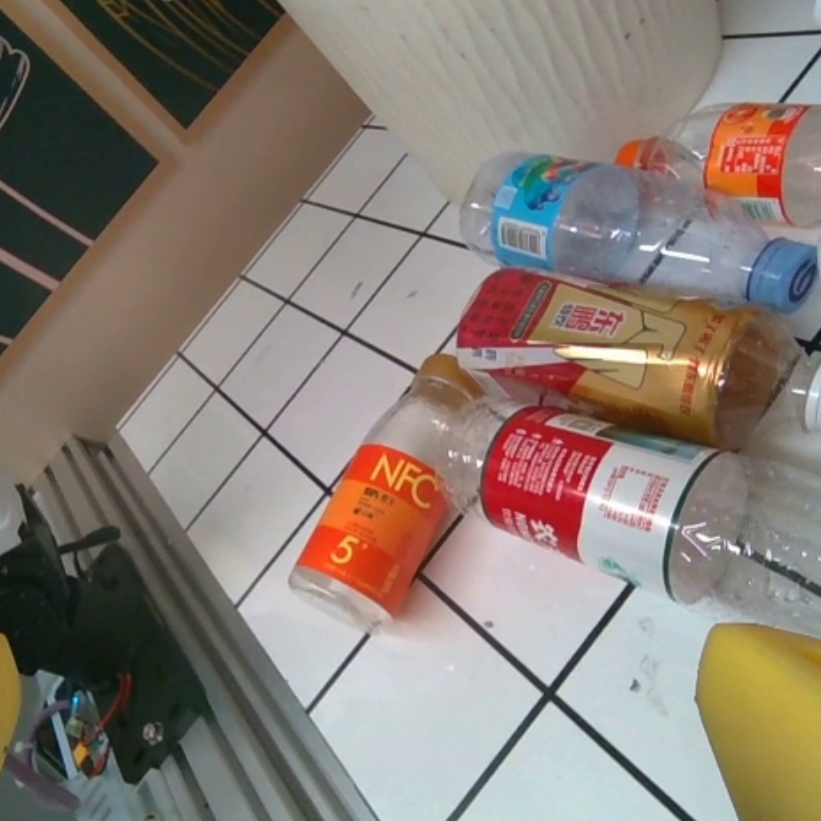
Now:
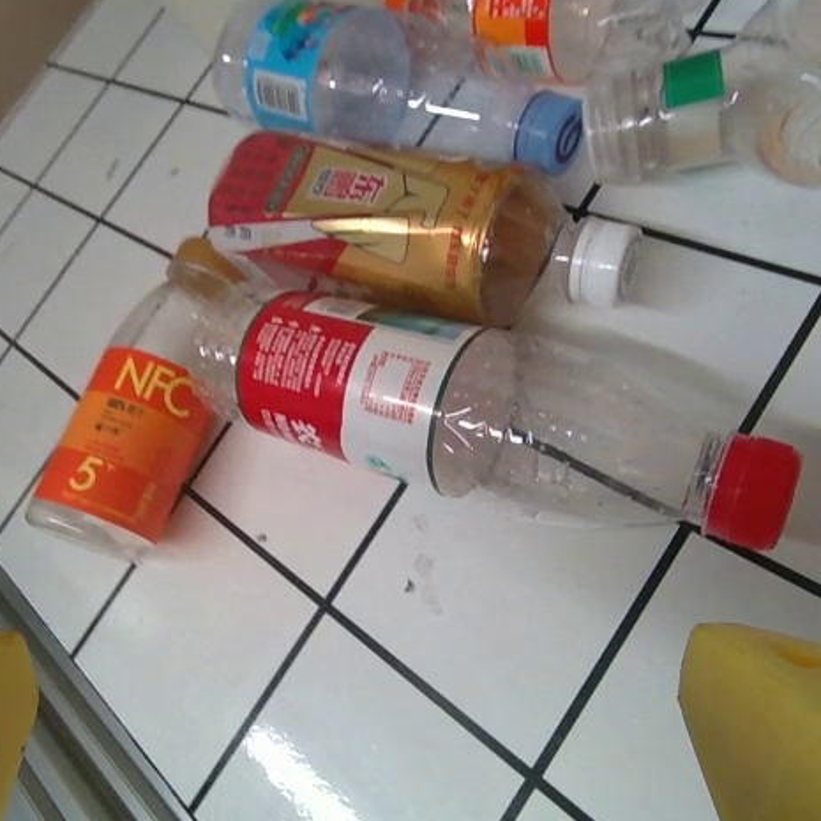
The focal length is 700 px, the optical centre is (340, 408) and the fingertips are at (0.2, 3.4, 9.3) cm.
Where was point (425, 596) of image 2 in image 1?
[650, 697]
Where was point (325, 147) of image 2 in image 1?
[567, 284]
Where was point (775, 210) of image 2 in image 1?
out of view
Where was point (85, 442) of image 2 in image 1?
[344, 523]
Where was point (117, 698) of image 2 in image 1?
[347, 755]
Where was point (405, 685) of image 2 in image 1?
[629, 780]
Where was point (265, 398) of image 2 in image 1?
[508, 498]
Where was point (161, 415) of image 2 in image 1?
[408, 505]
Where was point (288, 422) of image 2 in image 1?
[527, 521]
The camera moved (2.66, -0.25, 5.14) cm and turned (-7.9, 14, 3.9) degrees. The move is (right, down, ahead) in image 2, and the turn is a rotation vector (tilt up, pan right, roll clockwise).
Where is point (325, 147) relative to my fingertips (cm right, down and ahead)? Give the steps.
Same point in image 1: (567, 284)
Lens distortion: small
With the camera's turn undone = (567, 284) rotated by (7.9, -14, -3.9) degrees = (381, 180)
Parallax in x = 381 - 325 = 56 px
Pixels from centre = 381 - 340 = 41 px
Depth = (focal length · move right - pixels from centre · move ahead) / parallax = (700 · 2.66 - 41 · 5.14) / 56 = (1862 - 210.74) / 56 = 1651.26 / 56 = 29.5 cm
Right of the camera = (x - centre x) · depth / focal length = (325 - 340) · 29.5 / 700 = -0.6 cm
Down from the camera = (y - centre y) · depth / focal length = (147 - 408) · 29.5 / 700 = -11.0 cm
From the fingertips = (right, down, depth) - fingertips = (-0.6, -11.0, 29.5) - (0.2, 3.4, 9.3) = (-0.8, -14.4, 20.2) cm
Between the fingers? no
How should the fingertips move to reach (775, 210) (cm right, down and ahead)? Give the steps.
Same point in image 1: out of view, so can't triangulate
Depth by eye ≈ 26.3 cm
Right of the camera ≈ 16.6 cm
Down from the camera ≈ -7.5 cm
From the fingertips = (right, down, depth) - fingertips = (16.6, -7.5, 26.3) - (0.2, 3.4, 9.3) = (16.4, -10.9, 17.0) cm
Between the fingers? no
